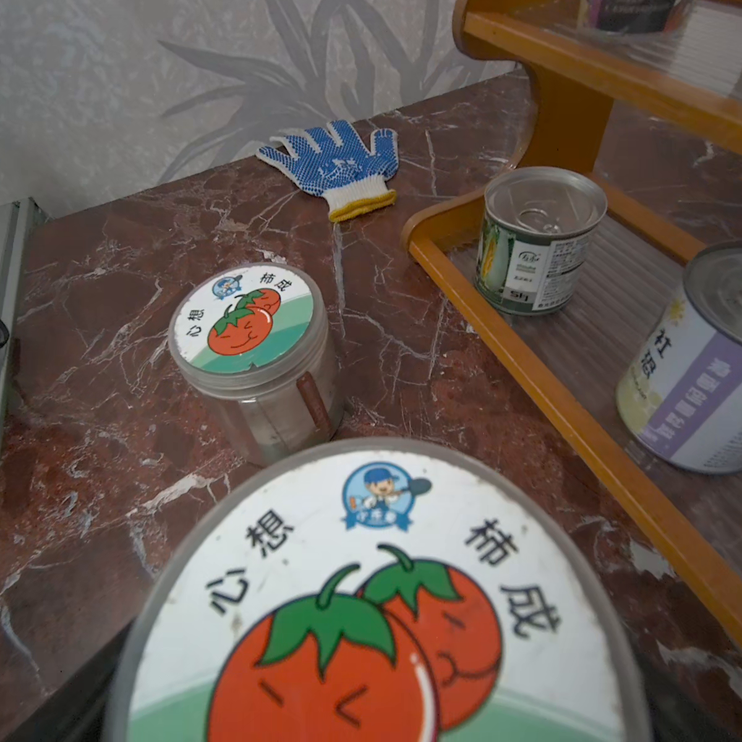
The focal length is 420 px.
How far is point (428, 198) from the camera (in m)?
0.426
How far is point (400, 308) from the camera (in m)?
0.338
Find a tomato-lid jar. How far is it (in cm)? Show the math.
Pixel: (247, 333)
Opposite edges: (194, 388), (329, 334)
Size in pixels = sqrt((329 - 194)^2 + (388 - 334)^2) = 145 px
Physical size: about 7.3 cm
Depth = focal length * physical size / size in pixels = 420 * 7.3 / 145 = 21.1 cm
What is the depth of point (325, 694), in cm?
6.5
